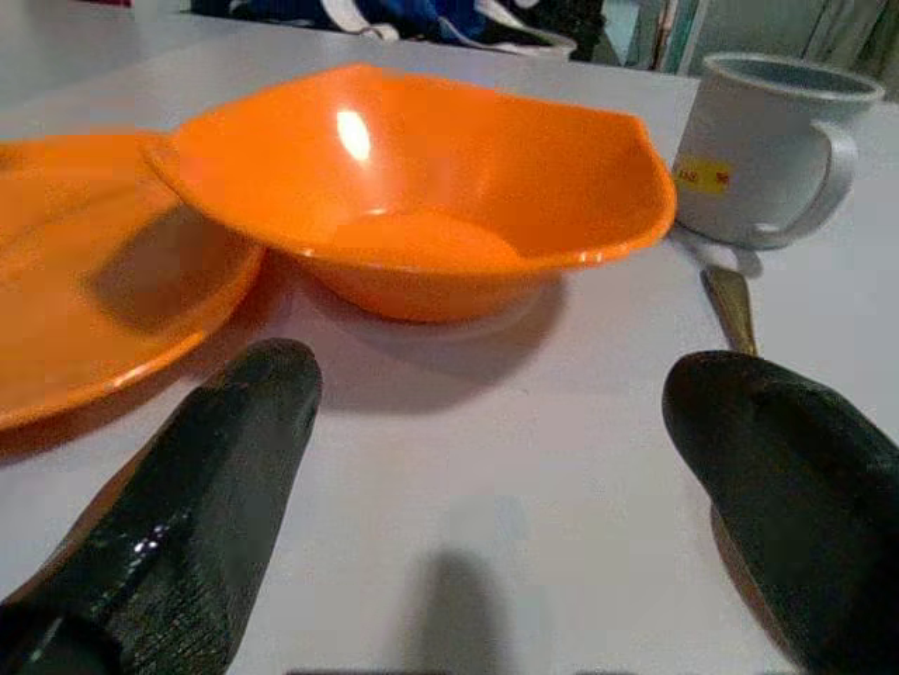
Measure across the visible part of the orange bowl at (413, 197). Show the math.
Real size ≈ 16.0 cm
Edge pixels: (148, 147), (652, 243)
Size in the image = √((652 - 148)² + (243 - 147)²) = 513 px
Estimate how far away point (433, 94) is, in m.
0.279
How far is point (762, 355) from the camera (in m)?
0.216
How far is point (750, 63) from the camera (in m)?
0.303
